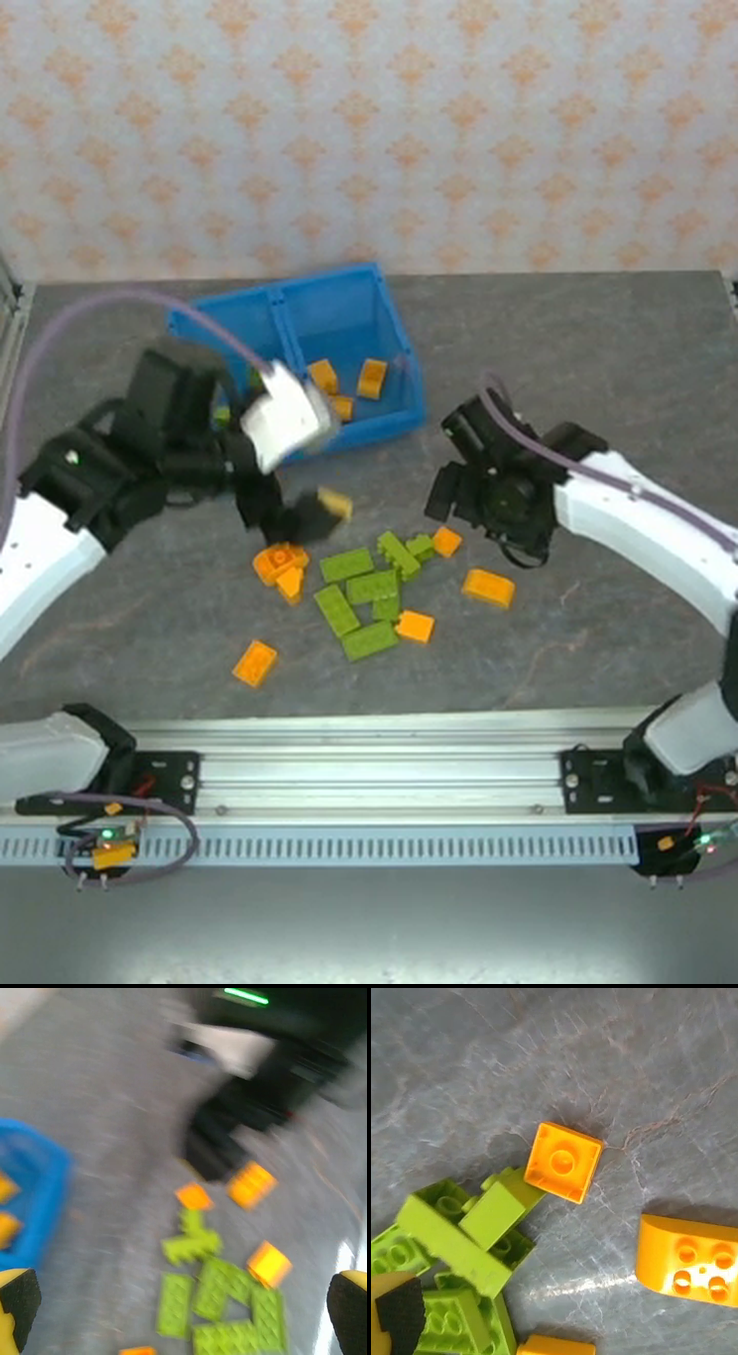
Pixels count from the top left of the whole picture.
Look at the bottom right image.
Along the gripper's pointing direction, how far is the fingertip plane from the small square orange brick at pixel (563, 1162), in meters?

0.098 m

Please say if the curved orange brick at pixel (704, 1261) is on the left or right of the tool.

right

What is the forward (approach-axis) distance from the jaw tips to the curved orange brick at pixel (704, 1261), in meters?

0.066 m

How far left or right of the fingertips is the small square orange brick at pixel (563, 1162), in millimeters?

left: 18 mm

